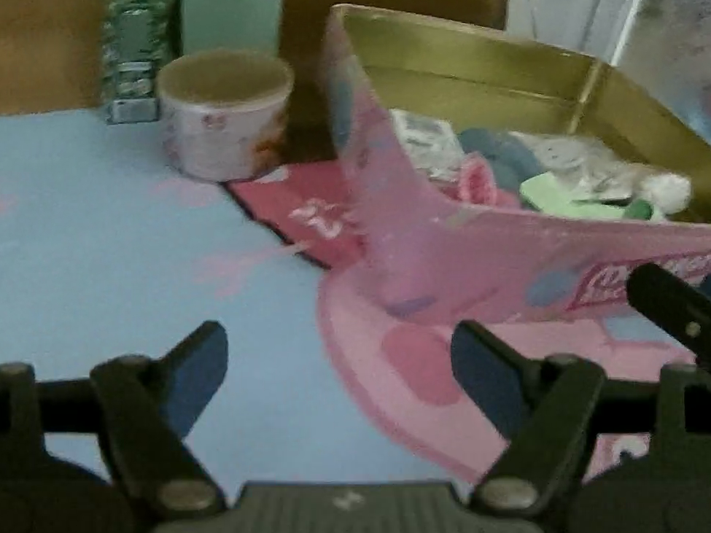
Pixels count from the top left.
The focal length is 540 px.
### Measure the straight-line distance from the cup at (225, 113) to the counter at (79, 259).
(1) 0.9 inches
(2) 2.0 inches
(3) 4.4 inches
3

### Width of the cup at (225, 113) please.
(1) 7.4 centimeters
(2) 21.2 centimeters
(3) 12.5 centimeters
1

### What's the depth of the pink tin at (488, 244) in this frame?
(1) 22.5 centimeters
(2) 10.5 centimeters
1

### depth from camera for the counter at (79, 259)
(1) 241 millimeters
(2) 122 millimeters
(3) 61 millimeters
1

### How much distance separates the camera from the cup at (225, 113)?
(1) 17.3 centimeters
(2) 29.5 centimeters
2

